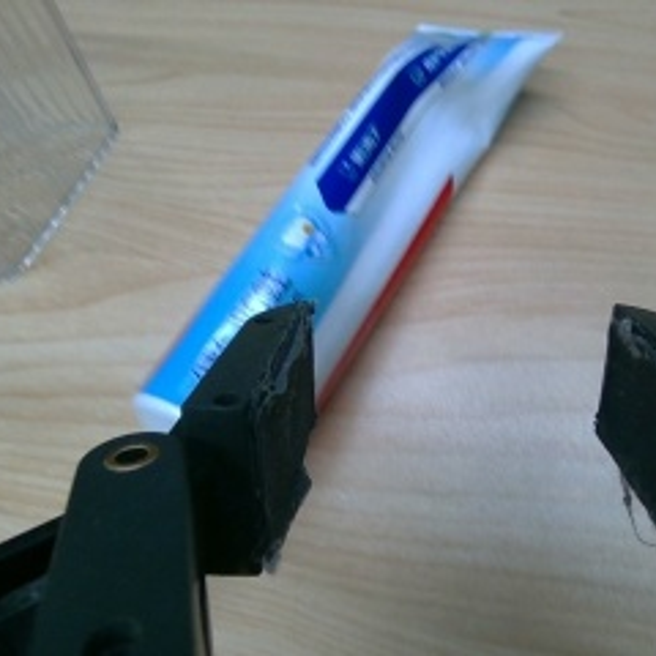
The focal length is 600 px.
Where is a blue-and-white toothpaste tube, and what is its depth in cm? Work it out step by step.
Pixel: (329, 252)
Opposite edges: (291, 187), (404, 269)
Apparent size = √((404 − 291)² + (269 − 187)²) = 140 px
Real size ≈ 3.9 cm
Depth = focal length × real size / apparent size = 600 × 3.9 / 140 = 16.7 cm
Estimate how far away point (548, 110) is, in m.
0.221
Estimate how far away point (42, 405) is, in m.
0.172
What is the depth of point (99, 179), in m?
0.219
